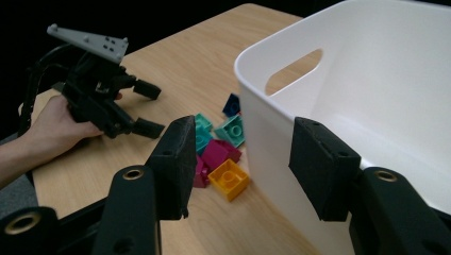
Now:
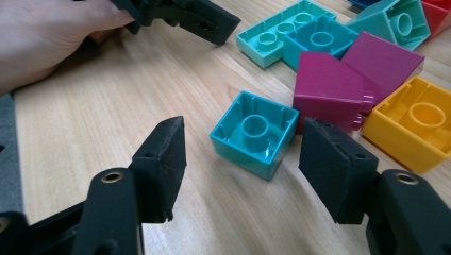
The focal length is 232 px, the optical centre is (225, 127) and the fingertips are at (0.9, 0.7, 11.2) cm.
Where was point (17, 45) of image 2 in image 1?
[44, 148]
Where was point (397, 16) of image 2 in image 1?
[232, 127]
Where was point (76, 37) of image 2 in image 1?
[75, 141]
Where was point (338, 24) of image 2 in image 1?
[206, 132]
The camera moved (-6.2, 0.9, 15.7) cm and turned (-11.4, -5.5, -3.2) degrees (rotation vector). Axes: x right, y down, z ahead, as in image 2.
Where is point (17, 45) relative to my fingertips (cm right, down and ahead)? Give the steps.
Match in image 1: (44, 148)
Lens distortion: small
Without the rotation = (44, 148) rotated by (11.4, 5.5, 3.2) degrees = (77, 93)
Disparity in x = 77 - 17 = 60 px
Pixels from centre = 77 - 225 = -148 px
Depth = (focal length * move right - pixels from centre * move ahead) / disparity = (232 * (-6.2) - (-148) * 15.7) / 60 = (-1438.4 - (-2323.6)) / 60 = 885.2 / 60 = 14.8 cm
Right of the camera: about -13.4 cm
Down from the camera: about -5.3 cm
Offset = (right, down, depth) - fingertips = (-13.4, -5.3, 14.8) - (0.9, 0.7, 11.2) = (-14.3, -6.0, 3.6) cm
Between the fingers? no
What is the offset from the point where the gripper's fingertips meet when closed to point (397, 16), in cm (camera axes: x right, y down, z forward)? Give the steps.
Match in image 1: (232, 127)
Lens distortion: small
Without the rotation = (232, 127) rotated by (11.4, 5.5, 3.2) degrees = (256, 81)
Disparity in x = 256 - 397 = -141 px
Pixels from centre = 256 - 225 = 31 px
Depth = (focal length * move right - pixels from centre * move ahead) / disparity = (232 * (-6.2) - 31 * 15.7) / (-141) = (-1438.4 - 486.7) / (-141) = -1925.1 / (-141) = 13.7 cm
Right of the camera: about 10.3 cm
Down from the camera: about -6.6 cm
Offset = (right, down, depth) - fingertips = (10.3, -6.6, 13.7) - (0.9, 0.7, 11.2) = (9.4, -7.3, 2.5) cm
Between the fingers? no
